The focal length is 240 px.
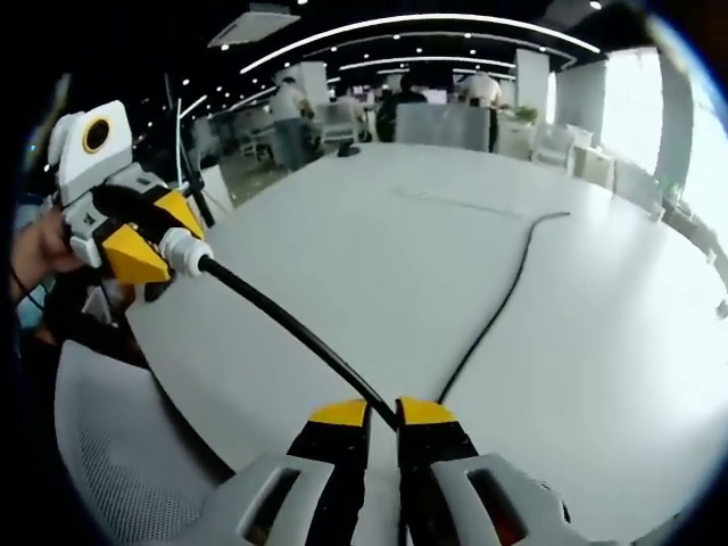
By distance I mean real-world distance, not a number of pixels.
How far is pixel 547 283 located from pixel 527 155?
9.911ft

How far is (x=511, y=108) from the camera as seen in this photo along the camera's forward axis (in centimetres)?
248.1

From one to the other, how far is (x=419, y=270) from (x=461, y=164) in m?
0.581

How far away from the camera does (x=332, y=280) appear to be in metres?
0.336

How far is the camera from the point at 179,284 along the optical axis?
368mm

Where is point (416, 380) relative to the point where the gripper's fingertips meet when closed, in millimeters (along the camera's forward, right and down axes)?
(95, 37, 34)

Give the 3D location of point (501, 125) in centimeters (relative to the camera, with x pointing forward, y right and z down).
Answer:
(224.6, 158.0, -197.5)

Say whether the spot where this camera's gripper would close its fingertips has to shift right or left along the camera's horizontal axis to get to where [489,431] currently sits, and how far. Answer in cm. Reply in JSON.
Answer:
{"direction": "right", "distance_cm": 10.0}

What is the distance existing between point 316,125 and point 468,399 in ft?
12.308

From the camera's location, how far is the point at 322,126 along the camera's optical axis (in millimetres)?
2474

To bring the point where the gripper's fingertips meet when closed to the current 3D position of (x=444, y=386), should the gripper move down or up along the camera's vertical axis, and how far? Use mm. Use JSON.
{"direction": "down", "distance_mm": 39}

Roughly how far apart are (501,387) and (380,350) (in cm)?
13.3

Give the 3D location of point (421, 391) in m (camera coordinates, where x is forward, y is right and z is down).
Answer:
(0.211, 0.044, 0.104)

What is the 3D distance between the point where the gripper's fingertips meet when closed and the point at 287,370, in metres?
0.153

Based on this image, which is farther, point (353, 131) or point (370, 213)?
point (353, 131)

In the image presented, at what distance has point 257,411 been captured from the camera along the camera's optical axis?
0.201 metres

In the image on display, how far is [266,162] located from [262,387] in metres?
4.532

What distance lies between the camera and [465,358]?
0.230m

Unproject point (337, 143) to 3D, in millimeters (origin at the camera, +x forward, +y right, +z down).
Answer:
(2618, -472, -1729)

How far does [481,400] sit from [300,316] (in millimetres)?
229

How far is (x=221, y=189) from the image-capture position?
61.21 inches

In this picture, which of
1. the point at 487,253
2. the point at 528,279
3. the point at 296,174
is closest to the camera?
the point at 528,279

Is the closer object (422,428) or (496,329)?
(422,428)

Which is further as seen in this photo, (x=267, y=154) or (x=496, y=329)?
(x=267, y=154)

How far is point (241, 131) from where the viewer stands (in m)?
3.669

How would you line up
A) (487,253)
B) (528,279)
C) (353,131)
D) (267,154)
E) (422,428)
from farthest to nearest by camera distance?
(267,154)
(353,131)
(487,253)
(528,279)
(422,428)

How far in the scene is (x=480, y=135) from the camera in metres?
0.836
